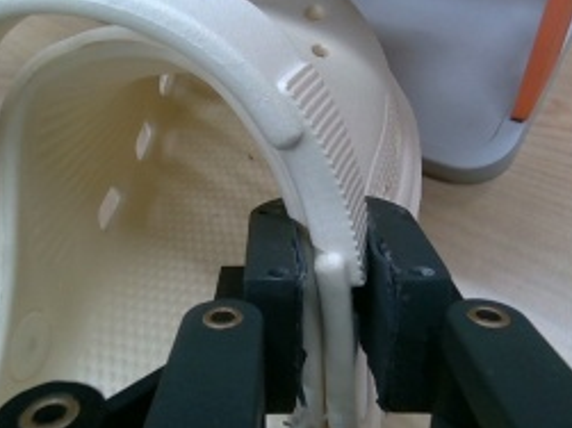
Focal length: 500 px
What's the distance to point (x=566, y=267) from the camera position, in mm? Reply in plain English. The distance from the camera to point (x=566, y=267) is 192 millimeters.
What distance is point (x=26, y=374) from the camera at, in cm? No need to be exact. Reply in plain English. Point (x=26, y=374) has a depth from the camera of 16 centimeters.
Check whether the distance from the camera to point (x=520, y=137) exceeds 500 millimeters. No
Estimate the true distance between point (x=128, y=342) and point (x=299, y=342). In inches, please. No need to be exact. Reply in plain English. From point (x=128, y=342) to point (x=299, y=342) it is 5 inches.
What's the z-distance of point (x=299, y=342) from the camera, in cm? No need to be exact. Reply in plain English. Along the camera's viewing axis, point (x=299, y=342) is 8 centimeters out.
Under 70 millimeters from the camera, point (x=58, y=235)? No
